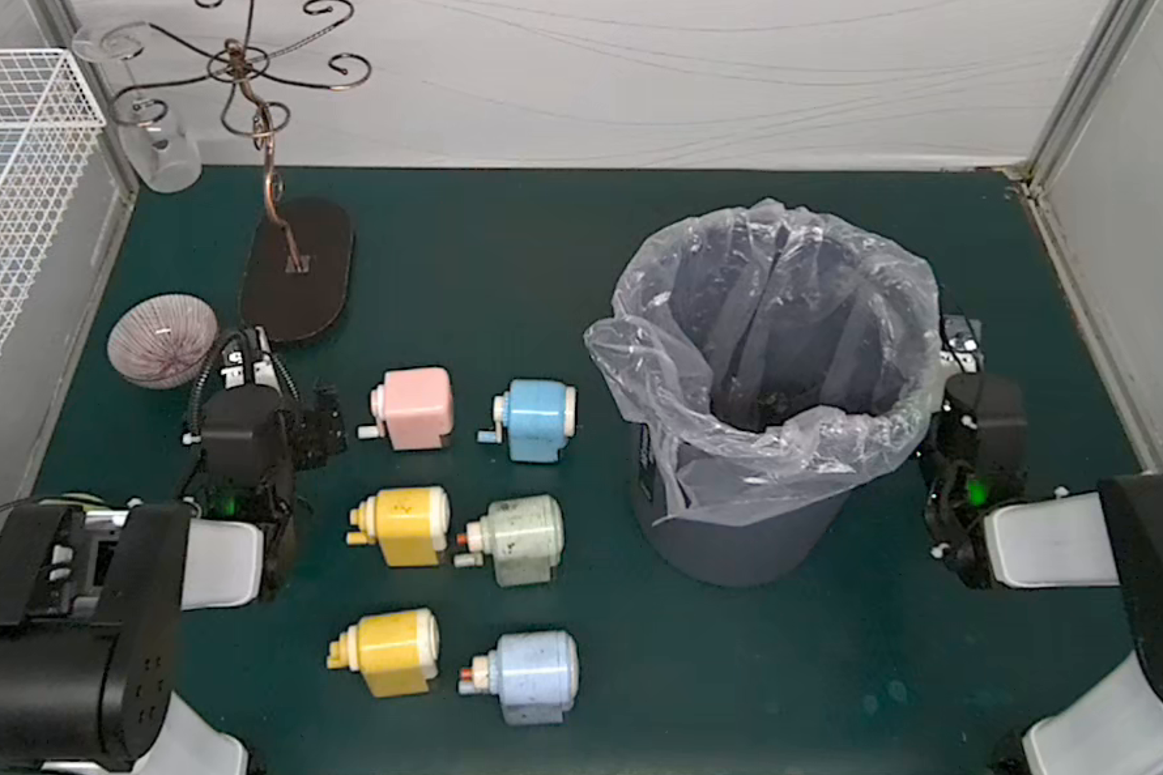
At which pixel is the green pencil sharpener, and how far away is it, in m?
(523, 539), 0.834 m
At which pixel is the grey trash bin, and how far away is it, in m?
(750, 546), 0.899 m
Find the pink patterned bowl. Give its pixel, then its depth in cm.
(157, 340), 105.1 cm
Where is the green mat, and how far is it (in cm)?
(563, 471), 99.4 cm
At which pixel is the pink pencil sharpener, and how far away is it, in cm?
(412, 408), 93.6 cm
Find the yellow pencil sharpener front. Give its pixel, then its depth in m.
(396, 654), 0.781 m
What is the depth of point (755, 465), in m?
0.679
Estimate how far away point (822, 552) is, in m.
0.893
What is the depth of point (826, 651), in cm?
86.9
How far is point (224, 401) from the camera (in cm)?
76.0
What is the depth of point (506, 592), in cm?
89.5
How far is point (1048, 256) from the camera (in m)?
1.169
